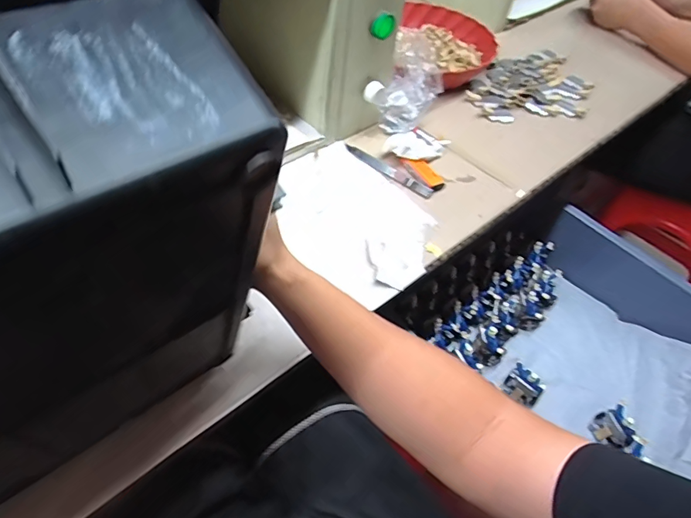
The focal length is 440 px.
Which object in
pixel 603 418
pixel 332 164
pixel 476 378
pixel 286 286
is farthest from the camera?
pixel 603 418

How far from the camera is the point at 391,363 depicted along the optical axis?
1.087 feet

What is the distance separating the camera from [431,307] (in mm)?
692

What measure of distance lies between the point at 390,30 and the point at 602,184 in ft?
2.669

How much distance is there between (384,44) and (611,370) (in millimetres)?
580

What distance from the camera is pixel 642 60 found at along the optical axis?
0.818 meters

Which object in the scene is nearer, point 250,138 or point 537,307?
point 250,138

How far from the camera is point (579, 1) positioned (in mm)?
964

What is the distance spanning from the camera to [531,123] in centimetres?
69.7

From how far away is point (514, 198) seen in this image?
0.561m

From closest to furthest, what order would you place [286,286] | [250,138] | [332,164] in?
[250,138]
[286,286]
[332,164]

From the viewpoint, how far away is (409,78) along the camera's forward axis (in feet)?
1.974

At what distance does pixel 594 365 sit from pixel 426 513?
16.76 inches

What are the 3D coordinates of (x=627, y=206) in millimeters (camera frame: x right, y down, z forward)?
(698, -131, 1147)

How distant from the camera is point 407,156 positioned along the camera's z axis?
0.567 m

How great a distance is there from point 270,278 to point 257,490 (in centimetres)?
24.4

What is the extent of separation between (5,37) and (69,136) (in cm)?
4.2

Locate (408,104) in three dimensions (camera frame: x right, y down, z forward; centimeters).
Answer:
(8.4, -21.1, 60.6)

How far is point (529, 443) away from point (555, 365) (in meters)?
0.420

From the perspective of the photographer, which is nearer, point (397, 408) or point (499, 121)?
point (397, 408)

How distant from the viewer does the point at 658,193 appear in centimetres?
103.6

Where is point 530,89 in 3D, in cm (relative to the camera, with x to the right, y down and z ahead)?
(29.1, -26.8, 71.8)

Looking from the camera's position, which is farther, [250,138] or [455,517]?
[455,517]
